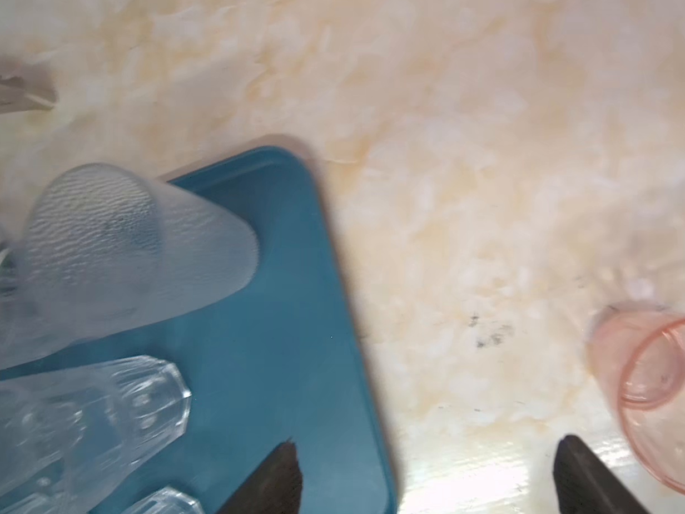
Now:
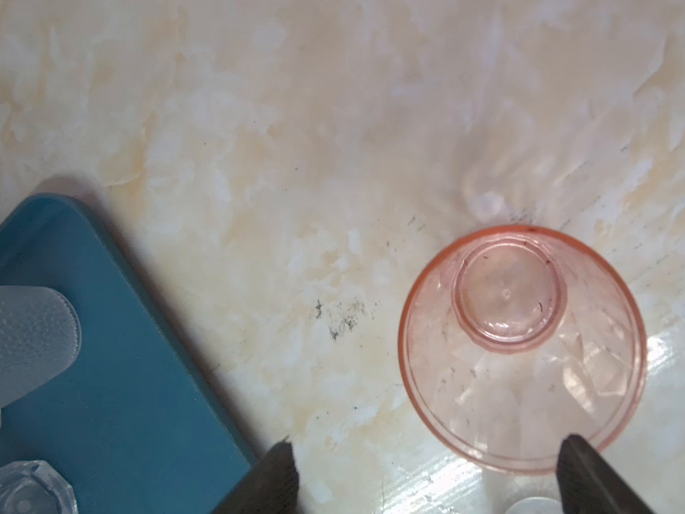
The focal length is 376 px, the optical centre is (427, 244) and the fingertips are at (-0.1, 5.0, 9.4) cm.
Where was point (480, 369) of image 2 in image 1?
[597, 412]
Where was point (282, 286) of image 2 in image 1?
[449, 290]
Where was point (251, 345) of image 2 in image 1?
[403, 328]
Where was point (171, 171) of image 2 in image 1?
[387, 169]
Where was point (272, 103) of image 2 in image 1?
[493, 151]
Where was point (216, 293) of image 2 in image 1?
[389, 277]
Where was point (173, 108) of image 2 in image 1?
[408, 123]
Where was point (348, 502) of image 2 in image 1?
[442, 489]
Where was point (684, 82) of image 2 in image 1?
out of view
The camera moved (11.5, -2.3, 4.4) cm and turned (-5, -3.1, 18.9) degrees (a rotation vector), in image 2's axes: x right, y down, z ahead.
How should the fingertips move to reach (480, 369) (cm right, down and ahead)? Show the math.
Same point in image 1: (597, 412)
Lens distortion: small
With the camera's turn undone = (597, 412) rotated by (5, 3.1, -18.9) degrees = (657, 312)
Parallax in x = 657 - 480 = 177 px
Pixels from centre = 657 - 427 = 230 px
Depth = (focal length × move right - pixels from centre × move ahead) / parallax = (376 × 11.5 - 230 × 4.4) / 177 = (4324 - 1012) / 177 = 3312 / 177 = 18.7 cm
Right of the camera ≈ 2.6 cm
Down from the camera ≈ 5.8 cm
Offset = (right, down, depth) - fingertips = (2.6, 5.8, 18.7) - (-0.1, 5.0, 9.4) = (2.7, 0.8, 9.3) cm
Between the fingers? no
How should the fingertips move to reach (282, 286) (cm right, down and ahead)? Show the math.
Same point in image 1: (449, 290)
Lens distortion: small
With the camera's turn undone = (449, 290) rotated by (5, 3.1, -18.9) degrees = (477, 245)
Parallax in x = 477 - 282 = 195 px
Pixels from centre = 477 - 427 = 50 px
Depth = (focal length × move right - pixels from centre × move ahead) / parallax = (376 × 11.5 - 50 × 4.4) / 195 = (4324 - 220) / 195 = 4104 / 195 = 21.0 cm
Right of the camera = (x - centre x) × depth / focal length = (282 - 427) × 21.0 / 376 = -8.1 cm
Down from the camera = (y - centre y) × depth / focal length = (286 - 244) × 21.0 / 376 = 2.3 cm
Offset = (right, down, depth) - fingertips = (-8.1, 2.3, 21.0) - (-0.1, 5.0, 9.4) = (-8.0, -2.7, 11.6) cm
Between the fingers? no
